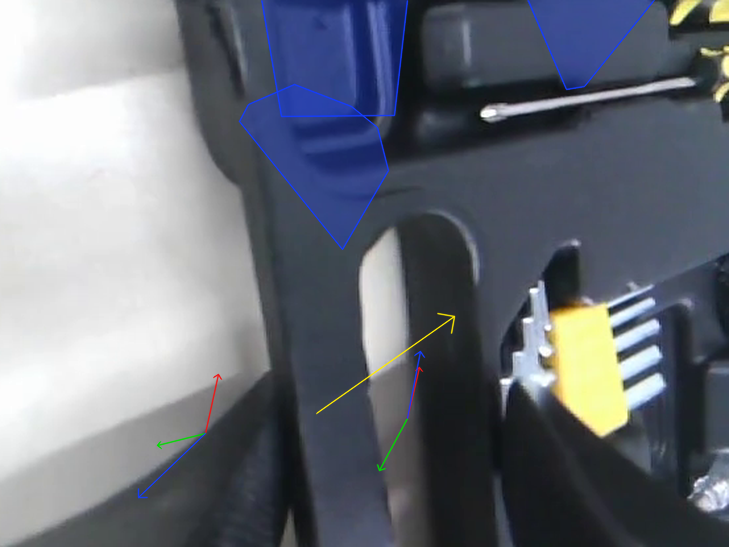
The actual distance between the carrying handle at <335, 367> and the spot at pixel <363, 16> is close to 64 millimeters.
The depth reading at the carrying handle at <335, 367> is 100 millimeters.
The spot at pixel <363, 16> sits 119 millimeters from the camera.
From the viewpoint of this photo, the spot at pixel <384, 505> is 109 millimeters away.
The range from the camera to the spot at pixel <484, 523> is 73 millimeters.
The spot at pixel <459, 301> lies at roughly 125 millimeters from the camera.
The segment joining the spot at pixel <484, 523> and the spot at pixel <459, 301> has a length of 57 millimeters.
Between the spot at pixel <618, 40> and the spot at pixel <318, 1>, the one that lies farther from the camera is the spot at pixel <618, 40>.
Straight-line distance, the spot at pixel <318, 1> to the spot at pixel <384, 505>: 87 millimeters.
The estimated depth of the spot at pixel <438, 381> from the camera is 136 millimeters.
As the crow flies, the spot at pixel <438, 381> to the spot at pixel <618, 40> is 86 millimeters.
